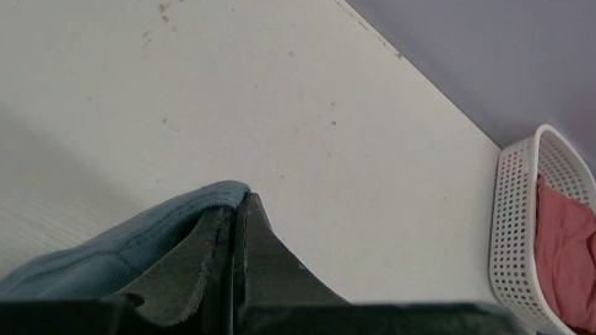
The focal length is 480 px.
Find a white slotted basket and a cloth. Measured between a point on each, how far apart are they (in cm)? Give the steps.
White slotted basket: pixel (509, 211), depth ≈ 78.0 cm
Cloth: pixel (572, 254), depth ≈ 76.0 cm
Difference in the image plane ≈ 11.3 cm
Depth difference = 78.0 - 76.0 = 2.0 cm
Distance = √(difference in the image plane² + depth difference²) = √(11.3² + 2.0²) = 11.5 cm
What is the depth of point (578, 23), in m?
0.674
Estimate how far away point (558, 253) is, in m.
0.745
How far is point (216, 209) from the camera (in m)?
0.132
